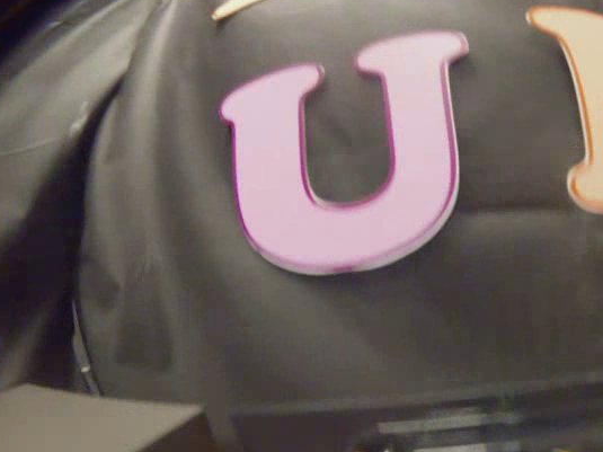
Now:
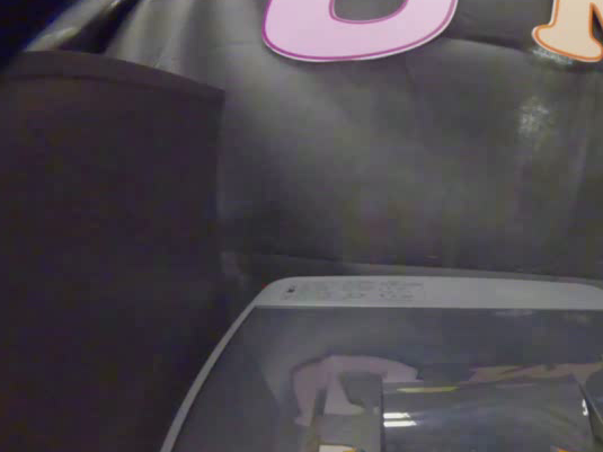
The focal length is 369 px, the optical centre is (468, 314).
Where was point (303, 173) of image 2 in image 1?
[344, 408]
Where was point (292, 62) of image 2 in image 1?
[292, 274]
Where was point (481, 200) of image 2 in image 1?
hidden
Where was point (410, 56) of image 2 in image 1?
[423, 251]
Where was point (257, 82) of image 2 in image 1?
[258, 303]
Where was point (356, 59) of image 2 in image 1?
[363, 267]
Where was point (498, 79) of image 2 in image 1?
[539, 270]
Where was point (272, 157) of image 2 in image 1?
[304, 391]
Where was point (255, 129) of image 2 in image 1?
[276, 359]
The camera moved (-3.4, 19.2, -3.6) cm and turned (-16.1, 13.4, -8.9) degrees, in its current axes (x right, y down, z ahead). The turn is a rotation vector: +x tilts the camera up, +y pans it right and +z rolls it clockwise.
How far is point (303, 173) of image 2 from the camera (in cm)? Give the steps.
Match in image 1: (344, 408)
Lens distortion: too large to triangulate
Depth by eye ≈ 40.5 cm
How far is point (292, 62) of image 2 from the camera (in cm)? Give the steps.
Match in image 1: (292, 274)
Lens distortion: too large to triangulate
Depth by eye ≈ 32.1 cm
